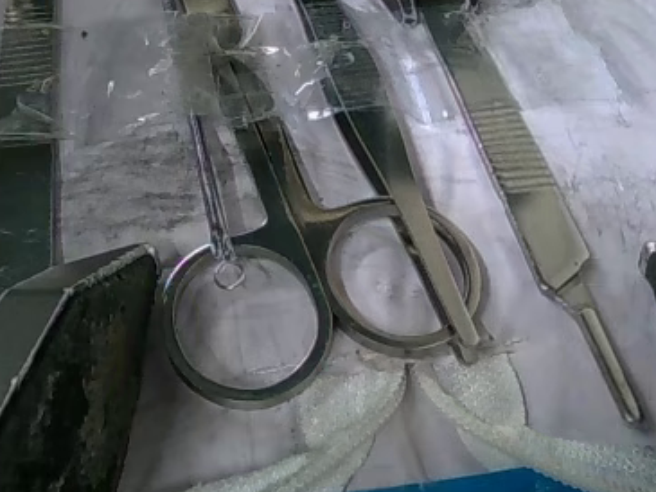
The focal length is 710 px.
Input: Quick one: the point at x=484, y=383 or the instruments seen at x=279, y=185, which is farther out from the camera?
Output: The instruments seen at x=279, y=185.
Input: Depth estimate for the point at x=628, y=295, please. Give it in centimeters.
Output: Approx. 10.5 cm.
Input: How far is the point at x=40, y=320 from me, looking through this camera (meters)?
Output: Approx. 0.069 m.
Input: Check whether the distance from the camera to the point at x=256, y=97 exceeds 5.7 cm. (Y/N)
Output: Y.
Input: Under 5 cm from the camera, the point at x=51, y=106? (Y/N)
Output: N.
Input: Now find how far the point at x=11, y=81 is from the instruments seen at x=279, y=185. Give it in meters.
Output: Approx. 0.054 m.
